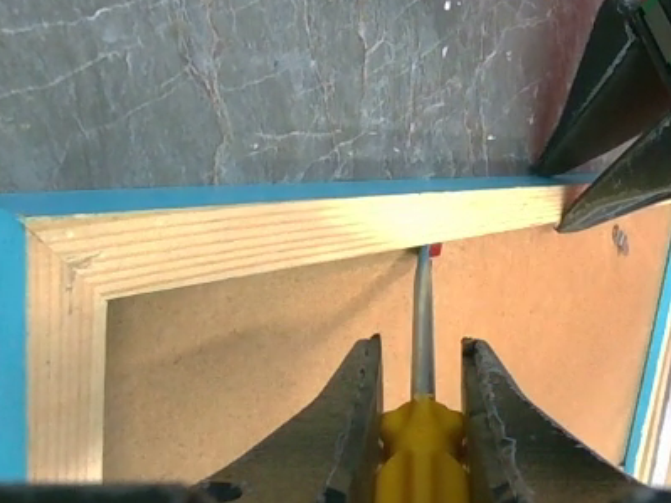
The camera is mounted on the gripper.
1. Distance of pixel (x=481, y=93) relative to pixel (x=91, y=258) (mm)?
161mm
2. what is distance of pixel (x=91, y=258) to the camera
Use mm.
130mm
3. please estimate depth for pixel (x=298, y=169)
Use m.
0.189m
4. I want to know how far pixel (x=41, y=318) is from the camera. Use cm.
12.4cm
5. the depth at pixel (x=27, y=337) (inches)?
4.8in
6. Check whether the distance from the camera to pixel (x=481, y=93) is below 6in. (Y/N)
N
